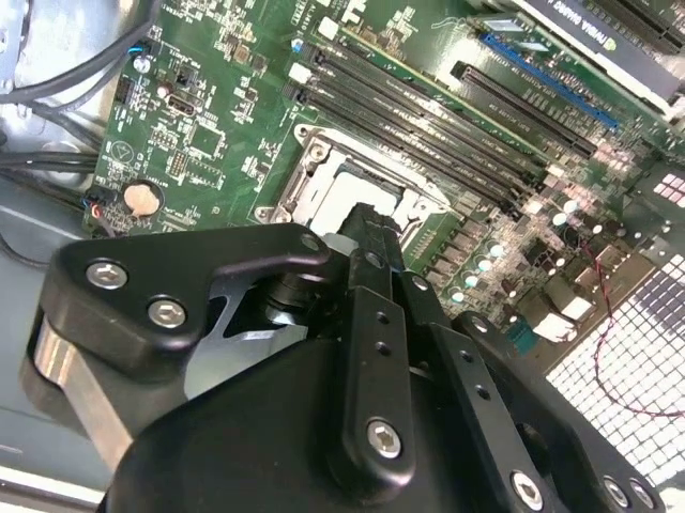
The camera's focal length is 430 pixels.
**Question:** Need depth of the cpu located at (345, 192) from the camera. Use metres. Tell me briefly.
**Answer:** That's 0.244 m.

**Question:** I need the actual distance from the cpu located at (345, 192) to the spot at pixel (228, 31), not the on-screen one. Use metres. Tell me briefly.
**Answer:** That's roughly 0.102 m.

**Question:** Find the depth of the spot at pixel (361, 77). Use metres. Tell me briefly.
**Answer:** I'd estimate 0.217 m.

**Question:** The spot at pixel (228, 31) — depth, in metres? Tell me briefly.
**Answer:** About 0.209 m.

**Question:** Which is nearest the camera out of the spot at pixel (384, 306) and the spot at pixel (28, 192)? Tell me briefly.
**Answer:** the spot at pixel (384, 306)

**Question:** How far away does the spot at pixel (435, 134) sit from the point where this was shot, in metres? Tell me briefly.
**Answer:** Somewhere near 0.234 m.

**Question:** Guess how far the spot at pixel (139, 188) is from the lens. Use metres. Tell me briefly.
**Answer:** About 0.243 m from the camera.

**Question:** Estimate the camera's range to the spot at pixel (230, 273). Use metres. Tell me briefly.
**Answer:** Estimated at 0.087 m.

